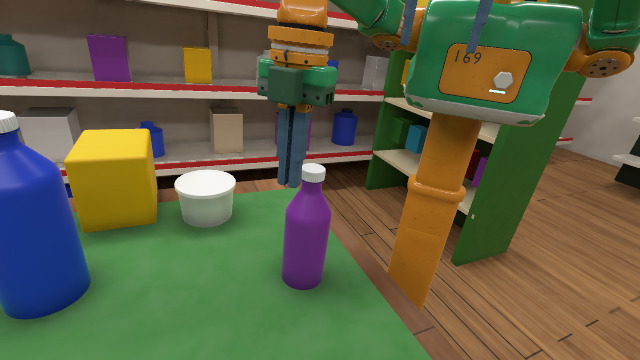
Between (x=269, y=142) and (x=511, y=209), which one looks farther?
(x=269, y=142)

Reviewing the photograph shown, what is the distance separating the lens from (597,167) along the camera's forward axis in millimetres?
3972

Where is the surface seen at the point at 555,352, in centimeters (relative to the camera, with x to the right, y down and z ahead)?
(106.7, 78.1, 139.6)

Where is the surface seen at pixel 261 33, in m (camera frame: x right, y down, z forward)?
(-0.423, -1.058, 2.228)

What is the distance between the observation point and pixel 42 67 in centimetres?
181.6

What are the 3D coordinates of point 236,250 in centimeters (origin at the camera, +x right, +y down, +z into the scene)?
(-16.4, 13.8, 60.4)

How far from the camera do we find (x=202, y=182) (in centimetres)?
66.7

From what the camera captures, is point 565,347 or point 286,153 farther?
point 565,347

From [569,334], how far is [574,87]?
122.5 centimetres

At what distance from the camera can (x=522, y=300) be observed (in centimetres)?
167.0

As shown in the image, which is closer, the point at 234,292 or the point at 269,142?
the point at 234,292

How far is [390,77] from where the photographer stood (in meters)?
2.26

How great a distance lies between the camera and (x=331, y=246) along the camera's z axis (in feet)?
2.12

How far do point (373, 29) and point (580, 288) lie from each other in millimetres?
2096

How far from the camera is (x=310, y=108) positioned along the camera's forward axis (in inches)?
14.13

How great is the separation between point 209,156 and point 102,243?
163.8 centimetres

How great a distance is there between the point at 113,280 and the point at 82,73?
194.5 centimetres

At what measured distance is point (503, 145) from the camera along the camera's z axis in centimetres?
153.1

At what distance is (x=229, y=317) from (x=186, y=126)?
210.6cm

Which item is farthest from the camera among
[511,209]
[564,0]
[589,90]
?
[589,90]

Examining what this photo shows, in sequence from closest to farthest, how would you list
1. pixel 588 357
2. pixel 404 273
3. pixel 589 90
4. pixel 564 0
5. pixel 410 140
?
pixel 404 273 → pixel 564 0 → pixel 588 357 → pixel 410 140 → pixel 589 90

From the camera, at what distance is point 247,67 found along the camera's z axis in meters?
2.29

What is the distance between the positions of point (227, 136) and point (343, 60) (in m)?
1.17
